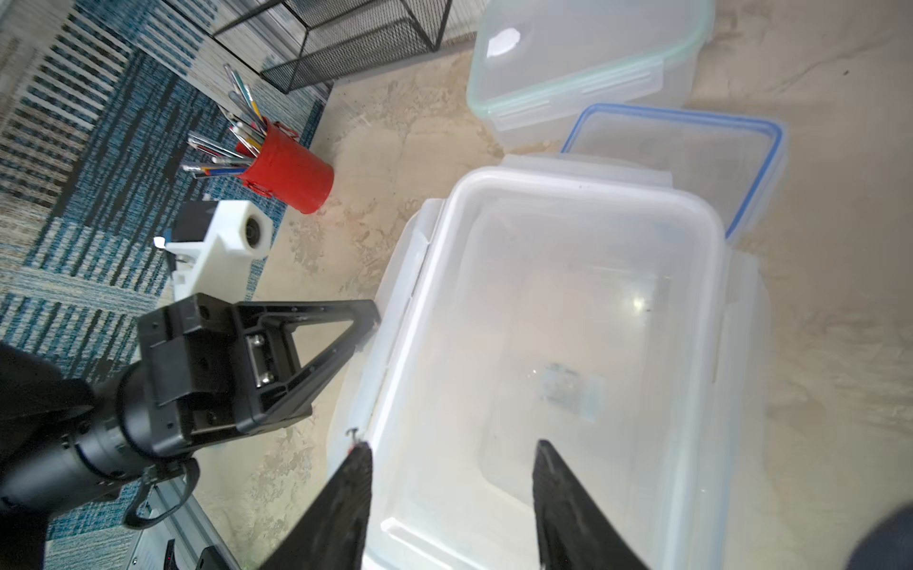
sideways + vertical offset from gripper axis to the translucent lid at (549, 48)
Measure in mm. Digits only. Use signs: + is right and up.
+84, +133
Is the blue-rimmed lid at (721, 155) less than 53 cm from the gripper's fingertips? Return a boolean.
true
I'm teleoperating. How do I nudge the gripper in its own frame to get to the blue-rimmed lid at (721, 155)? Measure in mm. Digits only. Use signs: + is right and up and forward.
+216, +58, +214
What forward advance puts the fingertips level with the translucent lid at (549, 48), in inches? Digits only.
10.9
